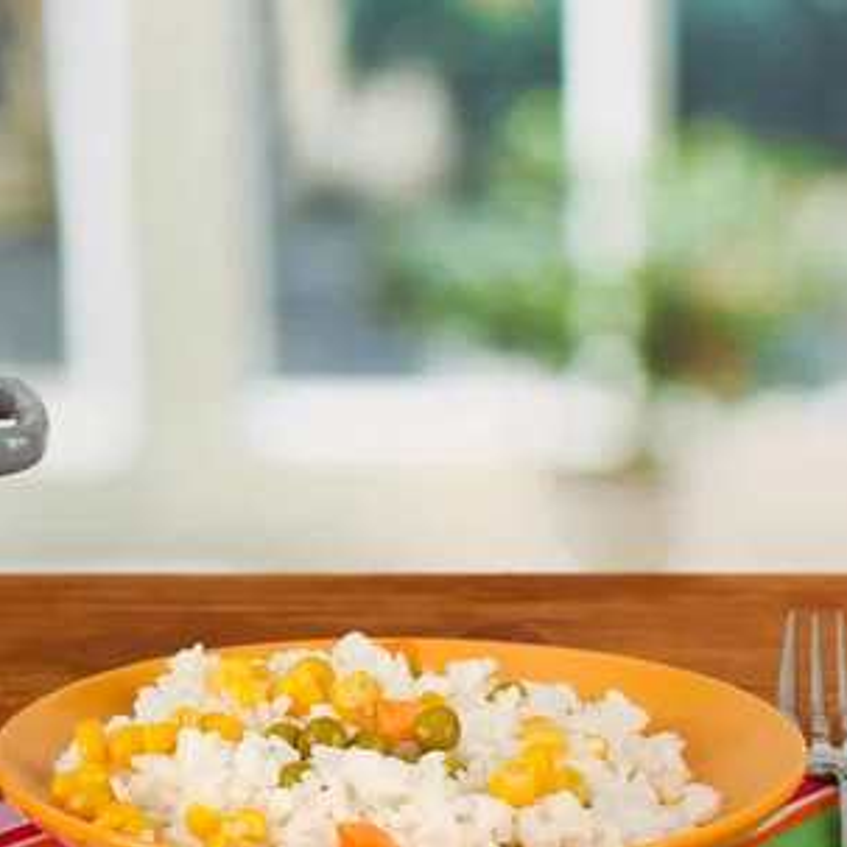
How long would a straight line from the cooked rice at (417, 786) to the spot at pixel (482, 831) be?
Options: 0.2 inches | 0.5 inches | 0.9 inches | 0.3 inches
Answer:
0.9 inches
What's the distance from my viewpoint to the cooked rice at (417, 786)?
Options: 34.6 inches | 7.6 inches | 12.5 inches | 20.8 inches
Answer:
34.6 inches
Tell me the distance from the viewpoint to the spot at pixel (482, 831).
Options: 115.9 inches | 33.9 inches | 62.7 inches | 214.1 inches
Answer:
33.9 inches
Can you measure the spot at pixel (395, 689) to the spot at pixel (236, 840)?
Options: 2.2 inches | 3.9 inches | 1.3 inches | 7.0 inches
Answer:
3.9 inches
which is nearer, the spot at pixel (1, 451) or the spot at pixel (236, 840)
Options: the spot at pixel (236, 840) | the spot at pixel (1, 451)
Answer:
the spot at pixel (236, 840)
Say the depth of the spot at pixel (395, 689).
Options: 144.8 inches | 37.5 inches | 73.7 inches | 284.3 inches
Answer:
37.5 inches
